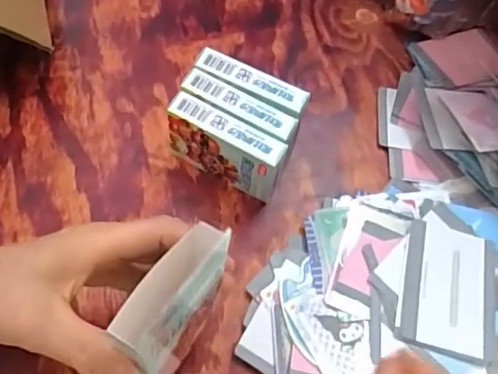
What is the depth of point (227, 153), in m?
0.412
